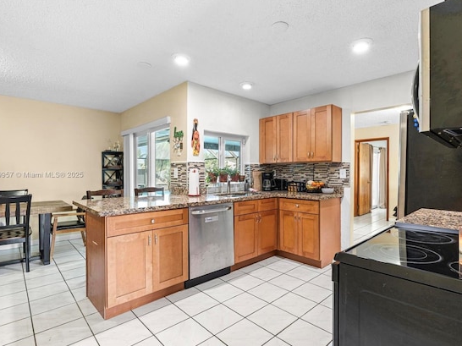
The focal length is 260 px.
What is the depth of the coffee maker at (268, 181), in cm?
429.7
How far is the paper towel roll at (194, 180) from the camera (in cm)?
328.3
